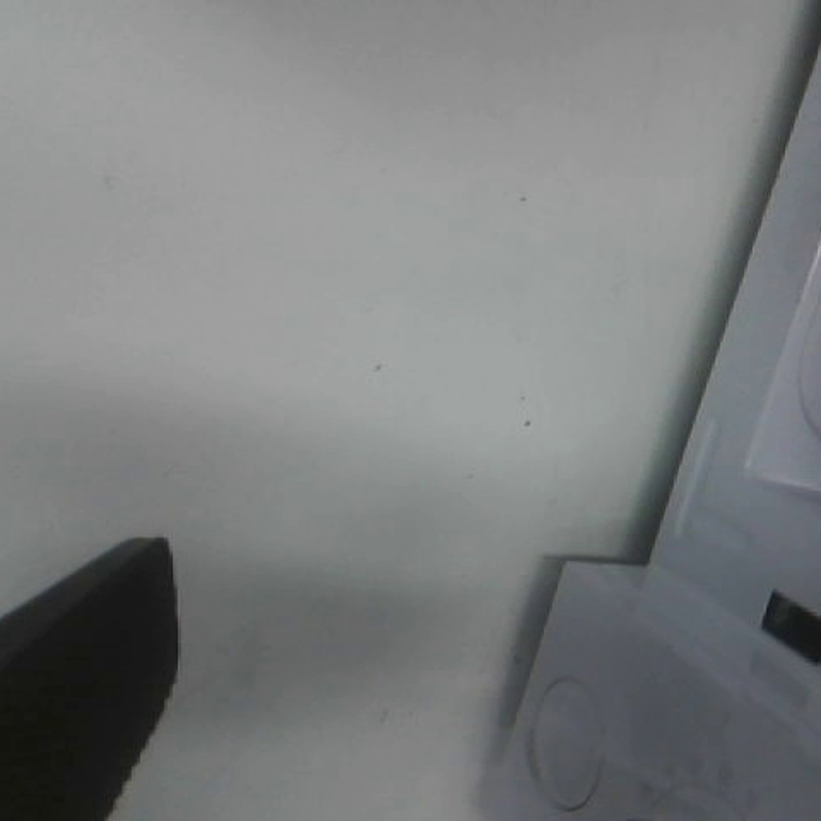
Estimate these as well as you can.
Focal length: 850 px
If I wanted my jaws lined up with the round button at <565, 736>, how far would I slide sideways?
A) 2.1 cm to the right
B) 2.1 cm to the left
A
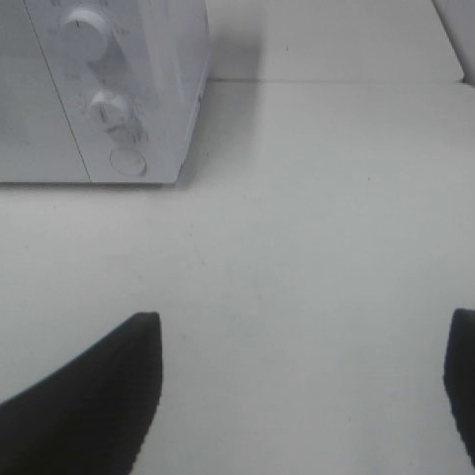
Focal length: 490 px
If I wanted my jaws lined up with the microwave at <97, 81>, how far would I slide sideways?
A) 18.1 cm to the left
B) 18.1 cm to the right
A
